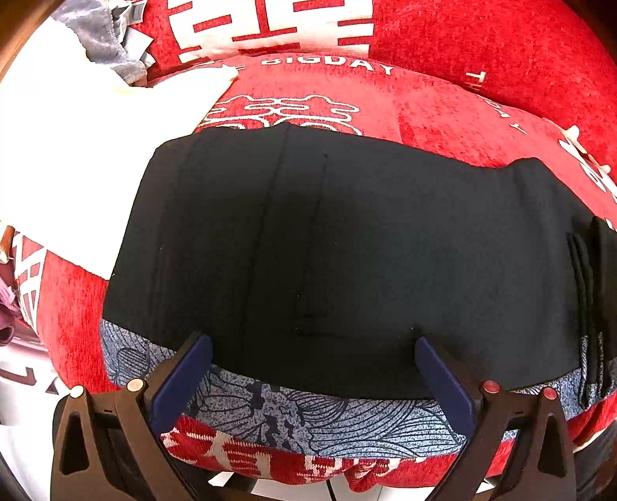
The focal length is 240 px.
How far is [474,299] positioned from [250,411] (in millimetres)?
129

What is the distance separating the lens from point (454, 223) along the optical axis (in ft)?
0.393

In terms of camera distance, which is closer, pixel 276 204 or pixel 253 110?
pixel 276 204

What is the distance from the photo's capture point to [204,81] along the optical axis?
0.775 ft

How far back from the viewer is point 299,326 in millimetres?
105

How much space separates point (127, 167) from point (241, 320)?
0.190 metres

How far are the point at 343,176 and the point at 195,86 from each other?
25.6 centimetres

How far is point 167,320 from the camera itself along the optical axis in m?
0.106

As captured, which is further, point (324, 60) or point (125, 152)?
point (324, 60)

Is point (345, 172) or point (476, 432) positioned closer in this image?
point (476, 432)

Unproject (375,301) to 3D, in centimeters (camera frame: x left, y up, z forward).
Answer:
(-3.1, -2.3, 10.8)

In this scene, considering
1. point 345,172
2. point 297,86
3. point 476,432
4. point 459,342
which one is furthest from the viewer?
point 297,86

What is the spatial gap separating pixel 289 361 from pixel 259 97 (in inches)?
9.74

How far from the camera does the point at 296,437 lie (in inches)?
3.61

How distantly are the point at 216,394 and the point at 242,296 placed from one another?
5.3 centimetres

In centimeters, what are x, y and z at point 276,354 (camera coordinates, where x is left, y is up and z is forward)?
(1.5, -4.7, 10.2)

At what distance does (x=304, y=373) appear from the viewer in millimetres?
99

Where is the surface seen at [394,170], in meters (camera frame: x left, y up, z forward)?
(-0.050, 0.048, 0.131)

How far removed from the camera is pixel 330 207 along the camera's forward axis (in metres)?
0.121

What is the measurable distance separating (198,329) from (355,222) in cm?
9.4

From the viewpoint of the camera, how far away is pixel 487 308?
103 mm

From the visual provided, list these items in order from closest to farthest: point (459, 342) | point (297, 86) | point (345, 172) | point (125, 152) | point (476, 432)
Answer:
point (476, 432), point (459, 342), point (345, 172), point (125, 152), point (297, 86)

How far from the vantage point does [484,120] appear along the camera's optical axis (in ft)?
0.733
